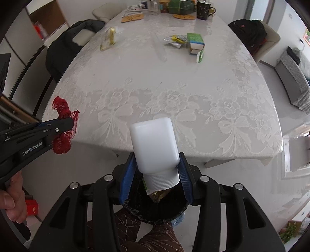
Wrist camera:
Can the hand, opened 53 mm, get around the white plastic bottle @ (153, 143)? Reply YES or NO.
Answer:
YES
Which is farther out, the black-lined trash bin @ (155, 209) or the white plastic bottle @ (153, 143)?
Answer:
the black-lined trash bin
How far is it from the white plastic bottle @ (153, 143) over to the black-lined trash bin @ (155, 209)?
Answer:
about 495 mm
